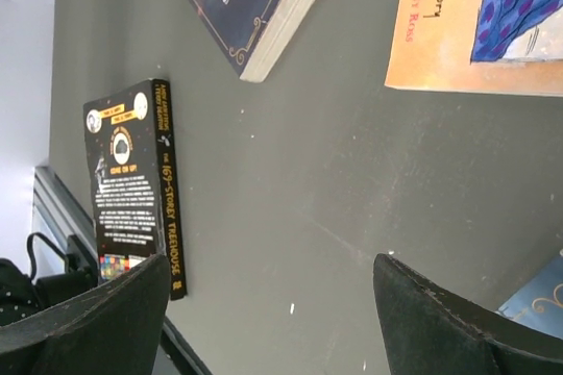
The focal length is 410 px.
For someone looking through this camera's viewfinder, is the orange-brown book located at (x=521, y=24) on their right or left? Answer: right
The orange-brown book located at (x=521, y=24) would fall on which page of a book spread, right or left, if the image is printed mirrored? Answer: left
